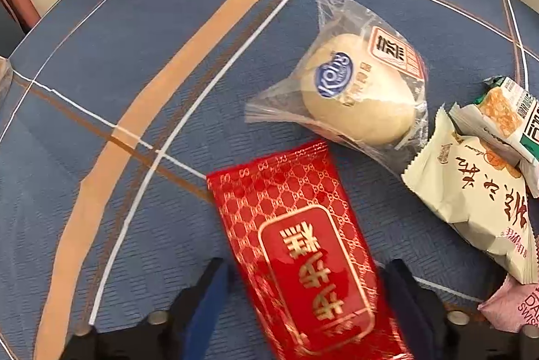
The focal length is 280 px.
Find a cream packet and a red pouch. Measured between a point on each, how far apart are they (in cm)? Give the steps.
Cream packet: pixel (457, 174), depth ≈ 8.9 cm
Red pouch: pixel (307, 269), depth ≈ 9.5 cm
Difference across the image ≈ 6.4 cm
Depth difference = 9.5 - 8.9 = 0.6 cm
Straight-line distance = sqrt(difference across the image^2 + depth difference^2) = sqrt(6.4^2 + 0.6^2) = 6.4 cm
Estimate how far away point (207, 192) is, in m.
0.109
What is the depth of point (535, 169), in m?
0.087
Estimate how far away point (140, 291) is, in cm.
9.6
